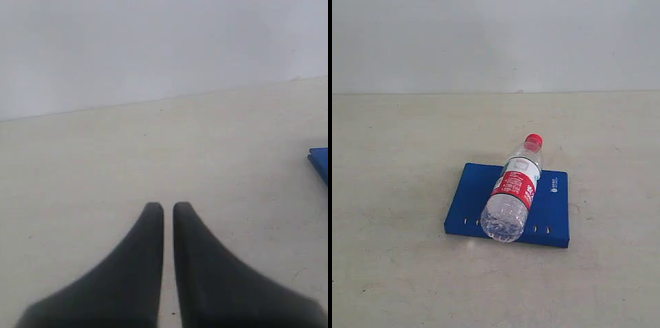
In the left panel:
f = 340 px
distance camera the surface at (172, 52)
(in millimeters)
about 627 millimeters
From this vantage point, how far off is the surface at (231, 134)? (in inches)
about 21.3 inches
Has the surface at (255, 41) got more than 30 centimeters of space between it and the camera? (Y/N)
Y
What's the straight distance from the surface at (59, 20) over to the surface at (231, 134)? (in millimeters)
about 353 millimeters
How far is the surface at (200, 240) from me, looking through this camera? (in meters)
about 0.089 meters
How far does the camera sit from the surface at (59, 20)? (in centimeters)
about 57.5 centimeters
